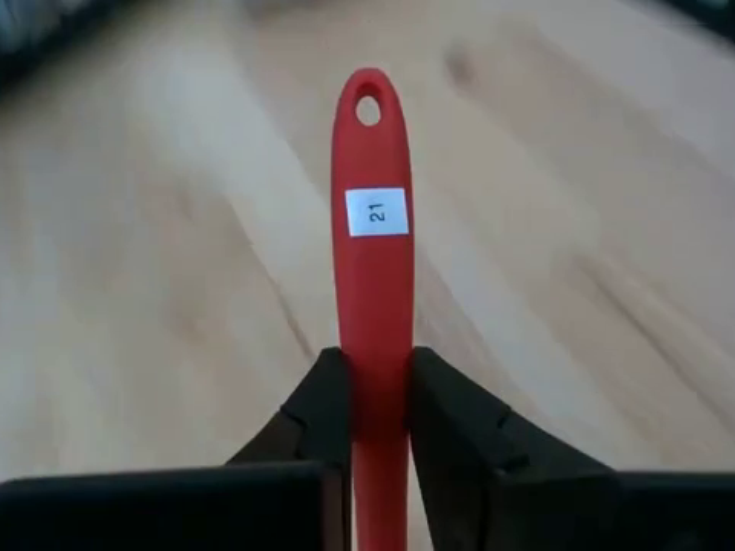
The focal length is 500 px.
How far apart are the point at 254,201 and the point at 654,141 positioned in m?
0.193

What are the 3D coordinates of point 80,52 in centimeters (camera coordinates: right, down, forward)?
(-23.4, -18.2, 38.7)

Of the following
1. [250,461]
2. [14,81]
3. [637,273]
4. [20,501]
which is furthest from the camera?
[14,81]

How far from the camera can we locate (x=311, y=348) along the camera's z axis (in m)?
0.227

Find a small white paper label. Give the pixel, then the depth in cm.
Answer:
(375, 211), 10.5 cm

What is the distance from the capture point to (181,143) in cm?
30.7

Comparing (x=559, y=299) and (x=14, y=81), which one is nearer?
(x=559, y=299)

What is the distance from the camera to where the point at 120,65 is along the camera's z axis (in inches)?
14.26

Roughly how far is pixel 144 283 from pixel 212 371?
0.240ft

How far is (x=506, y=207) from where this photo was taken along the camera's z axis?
0.747 ft

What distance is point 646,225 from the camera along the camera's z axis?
20.7 centimetres

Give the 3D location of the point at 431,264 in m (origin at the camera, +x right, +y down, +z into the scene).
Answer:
(0.028, -0.005, 0.227)

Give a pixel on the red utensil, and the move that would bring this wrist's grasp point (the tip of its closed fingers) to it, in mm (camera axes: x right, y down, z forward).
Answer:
[371,260], offset (-2, -23, -6)

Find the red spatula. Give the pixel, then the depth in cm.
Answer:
[371,291], 10.3 cm

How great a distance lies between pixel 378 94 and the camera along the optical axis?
0.362ft

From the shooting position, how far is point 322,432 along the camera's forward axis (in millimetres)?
68

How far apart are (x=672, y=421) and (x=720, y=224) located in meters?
0.080

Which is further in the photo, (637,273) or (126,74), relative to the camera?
(126,74)

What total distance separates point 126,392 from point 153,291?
0.056m

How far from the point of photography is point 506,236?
22.2 centimetres
